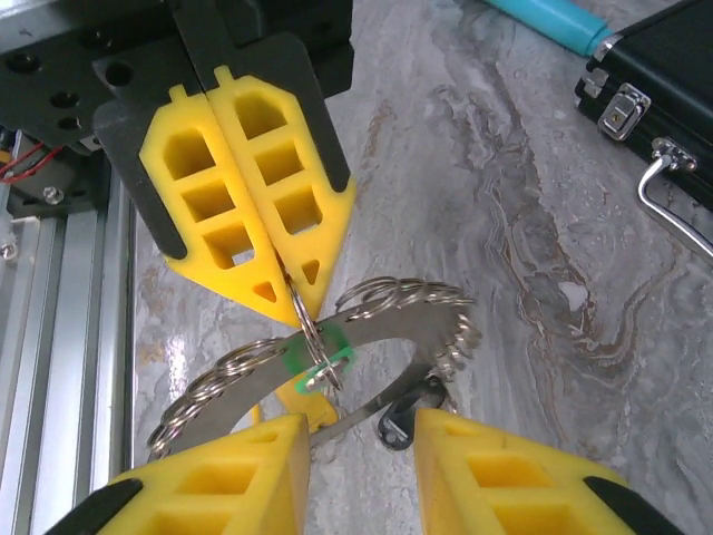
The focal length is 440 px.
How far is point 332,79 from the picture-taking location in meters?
0.154

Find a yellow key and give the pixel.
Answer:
(309, 407)

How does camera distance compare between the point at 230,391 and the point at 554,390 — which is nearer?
the point at 230,391

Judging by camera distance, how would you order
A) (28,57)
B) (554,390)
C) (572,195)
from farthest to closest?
(572,195), (554,390), (28,57)

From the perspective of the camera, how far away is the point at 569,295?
0.966 feet

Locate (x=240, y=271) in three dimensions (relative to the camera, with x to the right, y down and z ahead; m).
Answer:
(-0.030, 0.001, 0.109)

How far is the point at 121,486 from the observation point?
6.3cm

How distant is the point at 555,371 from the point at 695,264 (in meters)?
0.140

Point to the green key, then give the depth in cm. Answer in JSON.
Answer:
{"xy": [324, 359], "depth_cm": 12.3}

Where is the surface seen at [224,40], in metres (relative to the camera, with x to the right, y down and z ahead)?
(-0.031, -0.052, 0.099)

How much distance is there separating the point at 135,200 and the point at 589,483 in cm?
10.6

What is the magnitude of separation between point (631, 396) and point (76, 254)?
38.3 cm

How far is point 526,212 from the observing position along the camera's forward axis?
0.329m

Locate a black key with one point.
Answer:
[403, 424]

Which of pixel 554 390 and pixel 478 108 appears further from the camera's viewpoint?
pixel 478 108

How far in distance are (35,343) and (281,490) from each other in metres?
0.289

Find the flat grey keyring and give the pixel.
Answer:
[418,326]

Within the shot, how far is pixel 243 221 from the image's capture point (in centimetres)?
10.7

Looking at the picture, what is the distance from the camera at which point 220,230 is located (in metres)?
0.106

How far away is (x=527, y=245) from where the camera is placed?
31.4 centimetres

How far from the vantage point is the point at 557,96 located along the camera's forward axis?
0.395m
